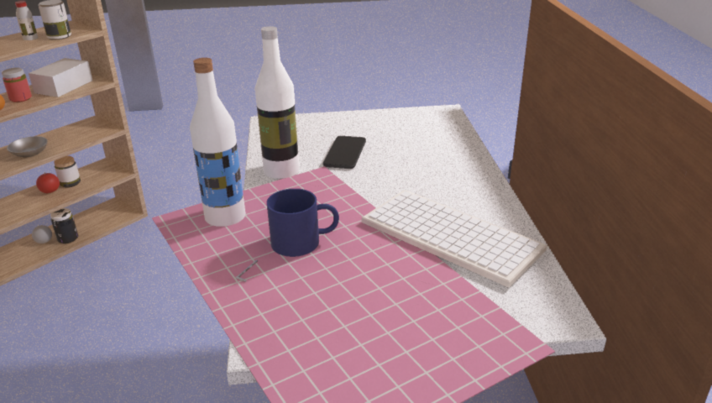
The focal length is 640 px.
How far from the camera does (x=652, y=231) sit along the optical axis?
3.525ft

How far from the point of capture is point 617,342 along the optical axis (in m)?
1.23

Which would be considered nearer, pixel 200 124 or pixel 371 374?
pixel 371 374

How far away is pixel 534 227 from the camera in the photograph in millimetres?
1157

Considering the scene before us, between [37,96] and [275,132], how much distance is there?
1.25 m

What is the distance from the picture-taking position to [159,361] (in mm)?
1847

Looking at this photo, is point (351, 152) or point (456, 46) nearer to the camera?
point (351, 152)

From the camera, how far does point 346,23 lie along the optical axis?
15.783 feet

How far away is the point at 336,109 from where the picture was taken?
133.95 inches

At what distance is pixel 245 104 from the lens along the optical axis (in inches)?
137.20

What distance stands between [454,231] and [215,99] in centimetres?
46.9

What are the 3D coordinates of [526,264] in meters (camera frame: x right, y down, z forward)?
(0.277, 0.101, 1.040)

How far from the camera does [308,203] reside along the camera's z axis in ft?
3.68

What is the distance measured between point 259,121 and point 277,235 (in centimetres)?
30.2

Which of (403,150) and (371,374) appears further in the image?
(403,150)

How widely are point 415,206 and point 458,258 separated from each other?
169 mm

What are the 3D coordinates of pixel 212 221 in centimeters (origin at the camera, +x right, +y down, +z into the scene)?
(-26.2, 3.6, 117.5)

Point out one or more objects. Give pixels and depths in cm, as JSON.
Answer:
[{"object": "bottle", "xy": [216, 152], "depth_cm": 110.0}]
